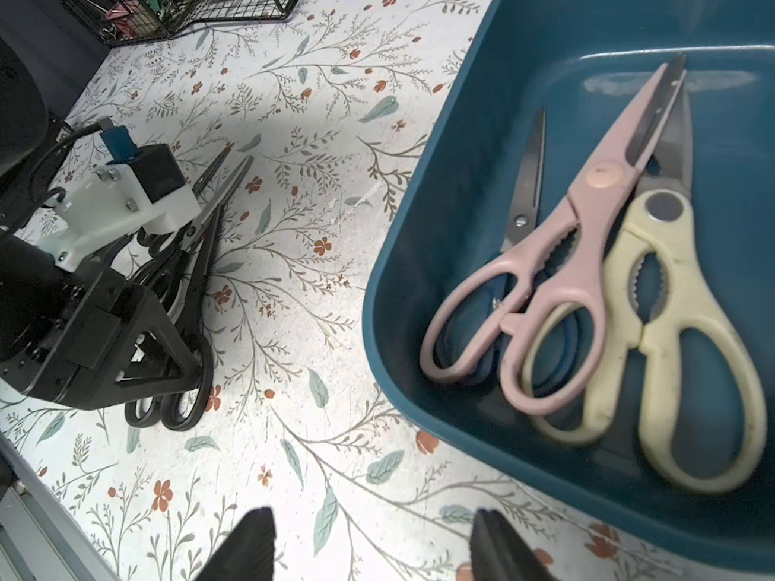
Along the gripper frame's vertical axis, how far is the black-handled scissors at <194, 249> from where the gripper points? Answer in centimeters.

down by 2.4

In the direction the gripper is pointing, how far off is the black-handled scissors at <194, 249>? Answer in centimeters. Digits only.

25.4

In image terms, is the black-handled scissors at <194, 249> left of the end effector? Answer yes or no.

yes

